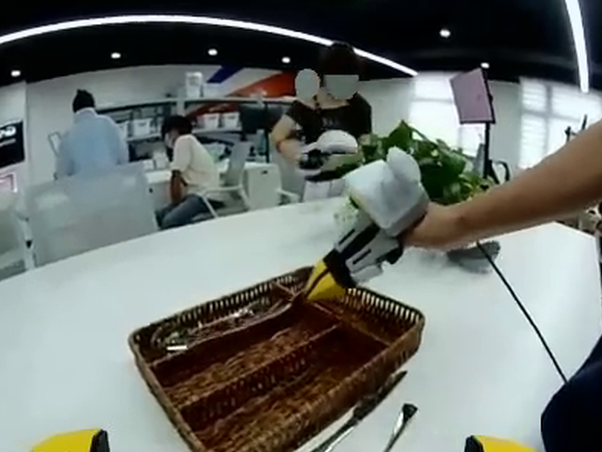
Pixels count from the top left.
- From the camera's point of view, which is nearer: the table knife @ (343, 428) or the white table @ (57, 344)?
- The table knife
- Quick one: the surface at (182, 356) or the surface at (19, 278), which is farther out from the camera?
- The surface at (19, 278)
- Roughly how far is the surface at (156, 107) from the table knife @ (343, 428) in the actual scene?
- About 510.8 cm
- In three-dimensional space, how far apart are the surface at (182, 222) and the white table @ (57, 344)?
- About 183.5 cm
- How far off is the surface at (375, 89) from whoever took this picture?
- About 557.9 cm
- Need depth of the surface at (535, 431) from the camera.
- About 24.8 cm
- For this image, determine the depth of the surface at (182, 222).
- About 218.2 cm
